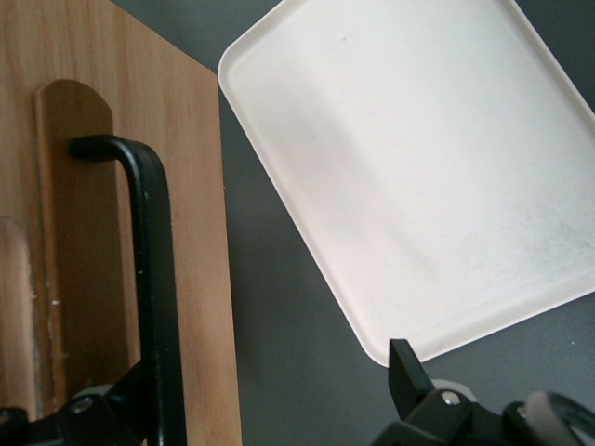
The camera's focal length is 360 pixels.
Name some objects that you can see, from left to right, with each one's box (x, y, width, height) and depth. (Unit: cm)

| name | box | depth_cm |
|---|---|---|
| wooden board | [0, 0, 241, 445] | 17.8 |
| wooden board | [0, 218, 36, 195] | 11.5 |
| wooden board | [34, 80, 94, 326] | 12.9 |
| white plastic tray | [218, 0, 377, 365] | 33.7 |

